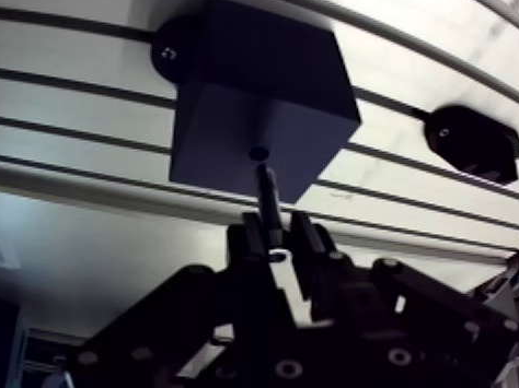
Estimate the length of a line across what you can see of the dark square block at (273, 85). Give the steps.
True size ~ 9.8 cm
Edge pixels: (247, 194), (290, 20)
Size in pixels = sqrt((290 - 247)**2 + (194 - 20)**2) = 179 px
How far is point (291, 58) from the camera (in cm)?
19.1
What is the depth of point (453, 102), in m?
0.252
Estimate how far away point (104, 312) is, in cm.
63.0
